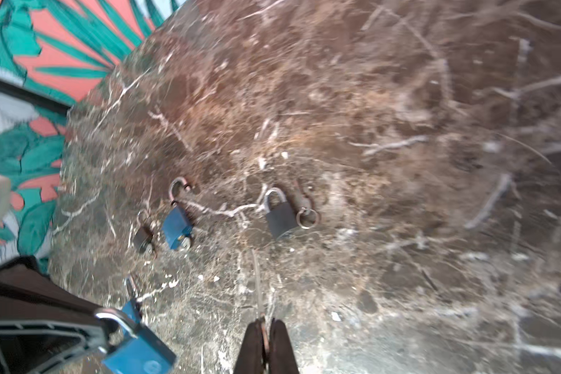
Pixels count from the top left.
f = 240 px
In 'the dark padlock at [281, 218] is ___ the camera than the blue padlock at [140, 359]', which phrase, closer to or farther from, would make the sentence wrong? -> Closer to.
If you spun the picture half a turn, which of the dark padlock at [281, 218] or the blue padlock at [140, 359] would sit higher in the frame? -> The blue padlock.
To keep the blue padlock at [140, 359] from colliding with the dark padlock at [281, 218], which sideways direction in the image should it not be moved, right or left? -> Right.
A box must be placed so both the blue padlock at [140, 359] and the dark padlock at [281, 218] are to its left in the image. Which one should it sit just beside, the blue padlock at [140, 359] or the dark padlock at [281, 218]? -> The dark padlock.
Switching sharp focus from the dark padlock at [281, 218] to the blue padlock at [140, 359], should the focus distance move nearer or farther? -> Nearer.
